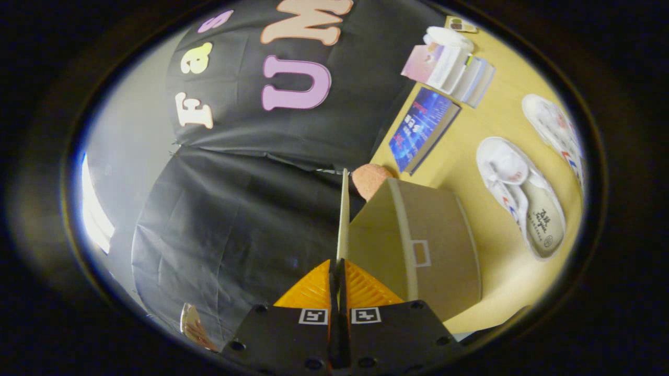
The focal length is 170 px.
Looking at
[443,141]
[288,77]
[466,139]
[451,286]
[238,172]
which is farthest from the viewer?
[238,172]

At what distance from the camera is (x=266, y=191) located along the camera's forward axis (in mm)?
781

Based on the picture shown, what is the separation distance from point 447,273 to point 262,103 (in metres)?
0.901

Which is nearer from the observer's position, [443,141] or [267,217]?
[443,141]

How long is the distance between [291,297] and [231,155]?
979mm

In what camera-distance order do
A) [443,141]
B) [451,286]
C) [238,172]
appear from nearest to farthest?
[451,286] → [443,141] → [238,172]

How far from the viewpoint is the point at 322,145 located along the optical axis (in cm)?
83.3

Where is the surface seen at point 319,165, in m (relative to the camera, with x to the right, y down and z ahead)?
(-0.108, -0.187, 0.935)

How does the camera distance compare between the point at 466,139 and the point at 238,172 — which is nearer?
the point at 466,139

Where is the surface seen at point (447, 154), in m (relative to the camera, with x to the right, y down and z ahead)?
(0.249, -0.105, 0.328)

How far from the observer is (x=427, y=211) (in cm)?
22.3

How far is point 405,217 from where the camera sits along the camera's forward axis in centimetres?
20.4

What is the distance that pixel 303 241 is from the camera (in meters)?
0.690

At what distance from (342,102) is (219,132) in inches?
26.84

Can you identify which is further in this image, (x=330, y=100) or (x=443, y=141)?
(x=330, y=100)

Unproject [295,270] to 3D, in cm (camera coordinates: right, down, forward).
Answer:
(-17.5, 35.0, 61.6)

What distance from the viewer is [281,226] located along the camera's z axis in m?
0.696

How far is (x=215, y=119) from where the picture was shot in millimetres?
652

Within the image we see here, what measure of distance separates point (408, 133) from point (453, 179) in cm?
22.1

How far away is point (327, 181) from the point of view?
0.913 m

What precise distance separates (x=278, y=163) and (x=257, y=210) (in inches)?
12.86

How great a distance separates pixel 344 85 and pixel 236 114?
540 mm

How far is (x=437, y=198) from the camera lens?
24.8cm
